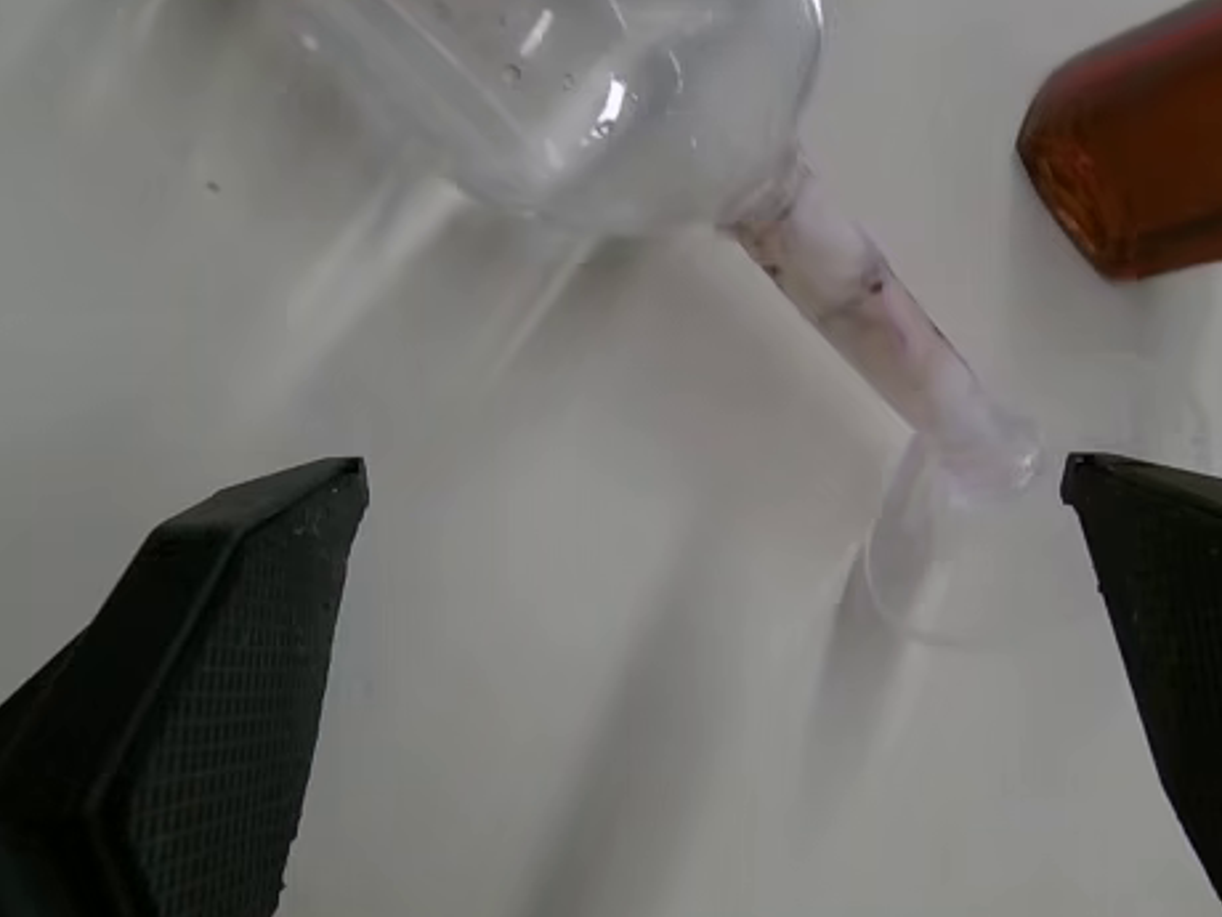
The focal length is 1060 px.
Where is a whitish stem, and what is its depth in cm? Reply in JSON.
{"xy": [814, 251], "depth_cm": 17.4}
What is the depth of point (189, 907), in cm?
6.3
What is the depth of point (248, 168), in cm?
15.8
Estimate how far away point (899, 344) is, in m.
0.189
